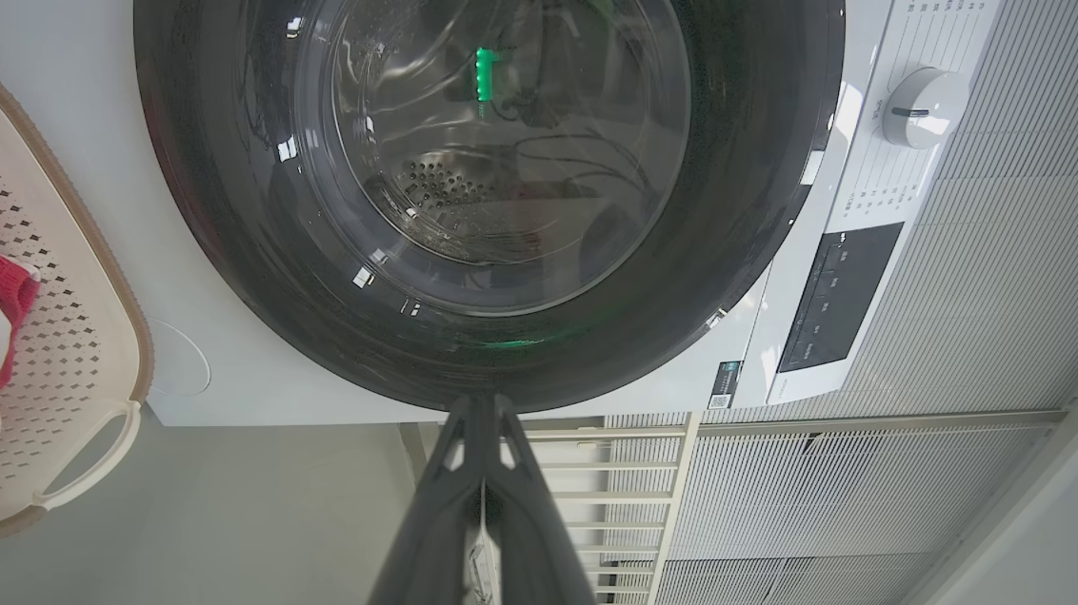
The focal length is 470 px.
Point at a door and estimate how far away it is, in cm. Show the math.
Position in the image: (728, 247)
Endpoints: (177, 206), (800, 206)
Size in the image = 800 − 177 = 623 px
Physical size ≈ 43.7 cm
Depth = focal length × physical size ÷ size in the image = 470 × 43.7 ÷ 623 = 33.0 cm
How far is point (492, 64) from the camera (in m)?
0.330
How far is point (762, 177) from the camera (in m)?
0.310
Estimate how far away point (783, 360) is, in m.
0.453
